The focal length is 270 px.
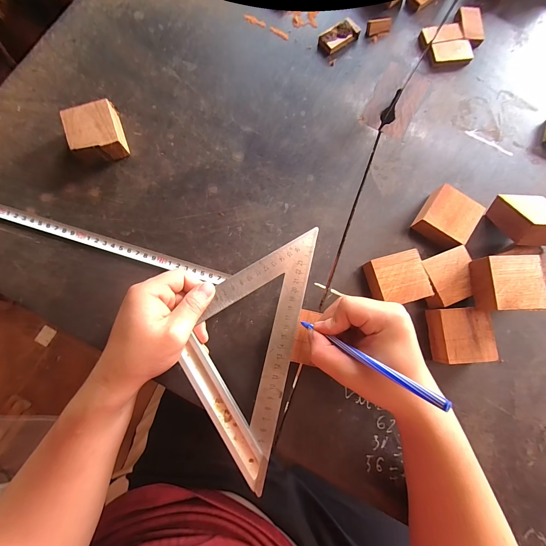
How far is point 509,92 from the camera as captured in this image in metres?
0.373

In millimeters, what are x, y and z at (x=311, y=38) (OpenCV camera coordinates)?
(53, -326, 371)

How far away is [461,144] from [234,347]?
1.290 ft

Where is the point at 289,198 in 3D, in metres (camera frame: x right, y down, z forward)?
(0.021, -0.093, 0.332)

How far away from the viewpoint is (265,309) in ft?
1.012

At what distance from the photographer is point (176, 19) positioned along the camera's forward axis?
368mm

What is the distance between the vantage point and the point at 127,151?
1.083ft

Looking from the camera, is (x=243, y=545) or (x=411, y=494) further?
(x=243, y=545)

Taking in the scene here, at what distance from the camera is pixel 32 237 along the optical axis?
309mm

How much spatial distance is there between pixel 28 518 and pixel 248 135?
0.445 meters

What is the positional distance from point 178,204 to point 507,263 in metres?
0.364

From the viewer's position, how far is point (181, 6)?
0.372 metres

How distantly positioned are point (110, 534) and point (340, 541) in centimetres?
31.0

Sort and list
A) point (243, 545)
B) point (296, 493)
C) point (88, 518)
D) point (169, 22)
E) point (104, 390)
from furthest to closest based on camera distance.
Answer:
point (296, 493), point (169, 22), point (243, 545), point (88, 518), point (104, 390)

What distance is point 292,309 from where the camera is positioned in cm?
28.2

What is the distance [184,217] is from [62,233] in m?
0.142

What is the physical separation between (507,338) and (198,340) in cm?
35.2

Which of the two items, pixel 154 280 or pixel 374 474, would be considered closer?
pixel 154 280

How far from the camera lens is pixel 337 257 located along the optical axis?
0.322 metres

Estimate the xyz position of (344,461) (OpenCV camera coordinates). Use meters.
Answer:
(0.076, 0.200, 0.283)

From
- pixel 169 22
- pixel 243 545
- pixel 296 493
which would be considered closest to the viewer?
pixel 243 545

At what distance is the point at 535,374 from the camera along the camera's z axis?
0.305 meters
